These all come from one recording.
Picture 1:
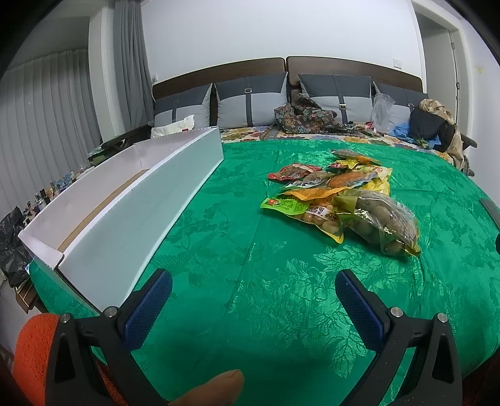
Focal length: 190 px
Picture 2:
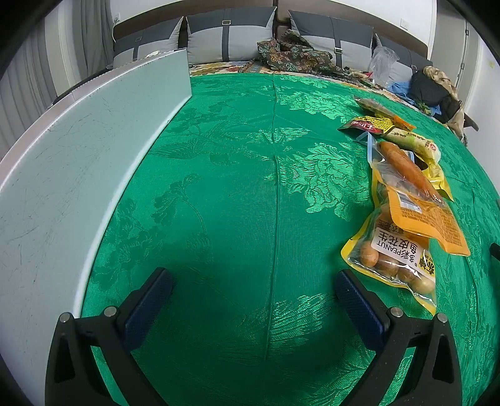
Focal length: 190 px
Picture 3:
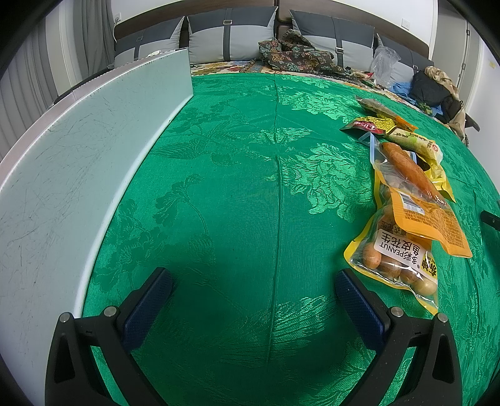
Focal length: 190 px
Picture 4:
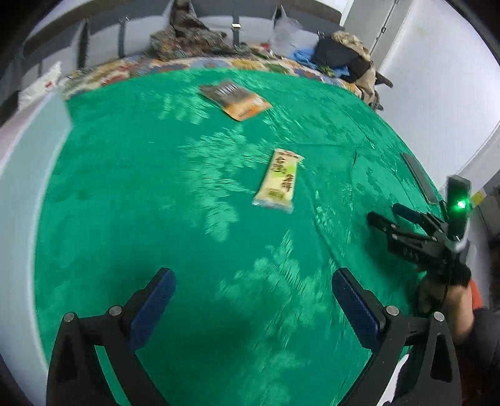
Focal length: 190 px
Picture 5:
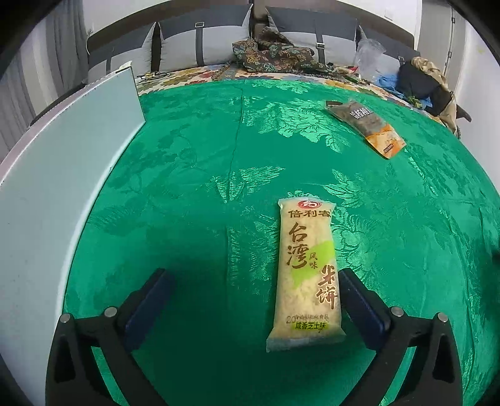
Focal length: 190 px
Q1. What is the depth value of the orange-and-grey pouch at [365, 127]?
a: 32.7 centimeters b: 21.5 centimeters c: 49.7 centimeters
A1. b: 21.5 centimeters

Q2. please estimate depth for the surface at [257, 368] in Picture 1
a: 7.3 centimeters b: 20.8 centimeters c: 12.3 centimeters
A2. c: 12.3 centimeters

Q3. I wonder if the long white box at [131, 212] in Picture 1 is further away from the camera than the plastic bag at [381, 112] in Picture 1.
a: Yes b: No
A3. b: No

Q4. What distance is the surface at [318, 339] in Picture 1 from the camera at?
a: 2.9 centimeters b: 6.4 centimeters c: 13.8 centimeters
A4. c: 13.8 centimeters

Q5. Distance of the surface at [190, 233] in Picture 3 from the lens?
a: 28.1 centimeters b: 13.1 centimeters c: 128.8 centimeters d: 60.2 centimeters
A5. b: 13.1 centimeters

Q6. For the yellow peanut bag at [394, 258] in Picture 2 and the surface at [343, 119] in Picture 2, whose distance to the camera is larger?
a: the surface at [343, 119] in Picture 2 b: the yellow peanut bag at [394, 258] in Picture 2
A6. a: the surface at [343, 119] in Picture 2

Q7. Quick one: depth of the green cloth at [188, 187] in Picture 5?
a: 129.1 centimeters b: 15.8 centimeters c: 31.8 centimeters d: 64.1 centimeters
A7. b: 15.8 centimeters

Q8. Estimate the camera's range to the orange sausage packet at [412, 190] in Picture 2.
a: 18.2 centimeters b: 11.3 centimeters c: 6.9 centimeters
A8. b: 11.3 centimeters

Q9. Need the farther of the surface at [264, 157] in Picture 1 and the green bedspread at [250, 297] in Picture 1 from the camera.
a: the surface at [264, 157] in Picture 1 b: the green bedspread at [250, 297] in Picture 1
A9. a: the surface at [264, 157] in Picture 1

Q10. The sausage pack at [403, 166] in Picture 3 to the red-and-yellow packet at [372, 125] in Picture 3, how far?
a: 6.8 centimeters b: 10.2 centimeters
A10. b: 10.2 centimeters

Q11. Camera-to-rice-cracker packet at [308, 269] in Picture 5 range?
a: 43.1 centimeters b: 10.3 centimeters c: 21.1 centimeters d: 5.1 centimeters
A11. b: 10.3 centimeters

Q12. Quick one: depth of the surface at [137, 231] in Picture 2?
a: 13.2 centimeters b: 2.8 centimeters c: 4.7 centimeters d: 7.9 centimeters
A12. a: 13.2 centimeters

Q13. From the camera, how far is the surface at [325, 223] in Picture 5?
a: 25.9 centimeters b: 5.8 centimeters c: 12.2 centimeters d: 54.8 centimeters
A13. c: 12.2 centimeters

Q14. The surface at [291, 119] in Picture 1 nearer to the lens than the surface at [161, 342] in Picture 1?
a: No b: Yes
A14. a: No

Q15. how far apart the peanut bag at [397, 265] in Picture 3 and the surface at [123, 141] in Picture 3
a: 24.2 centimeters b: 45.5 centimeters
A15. a: 24.2 centimeters

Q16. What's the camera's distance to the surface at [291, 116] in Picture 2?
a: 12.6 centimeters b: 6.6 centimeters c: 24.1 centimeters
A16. c: 24.1 centimeters

